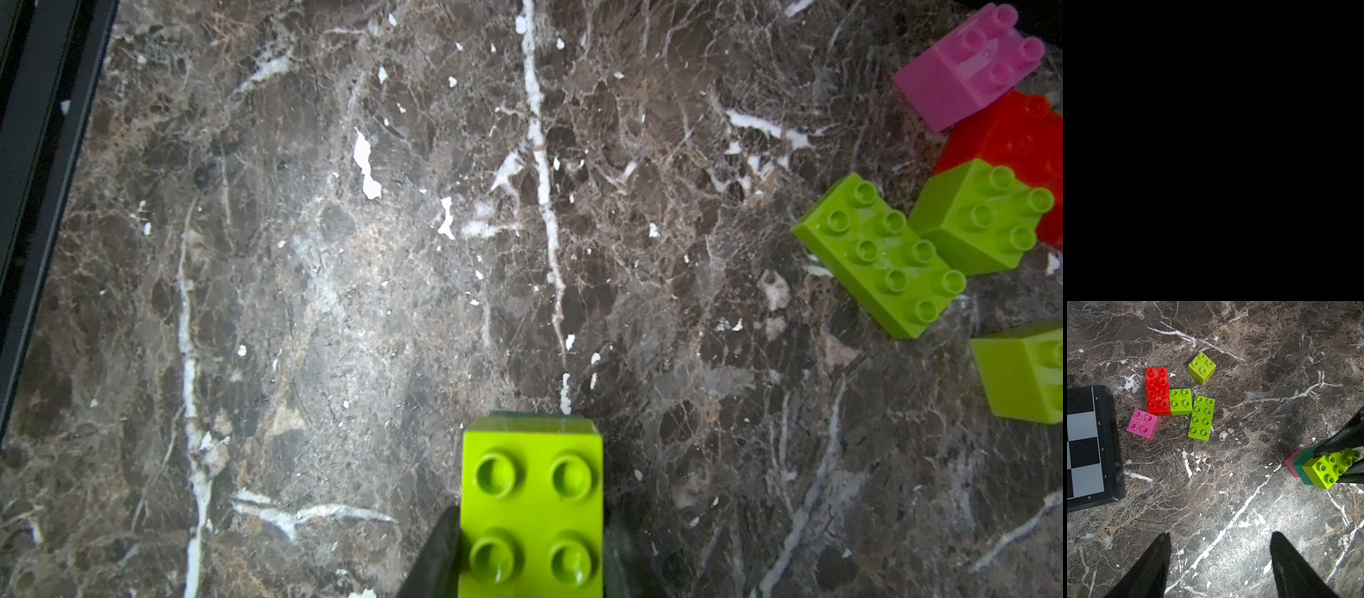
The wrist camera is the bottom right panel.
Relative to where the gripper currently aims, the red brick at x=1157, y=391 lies eighty-seven millimetres left and forty-four millimetres up.
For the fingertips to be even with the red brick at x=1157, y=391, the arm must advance one hundred eighty-six millimetres.
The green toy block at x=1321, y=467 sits one hundred ninety-six millimetres from the camera.
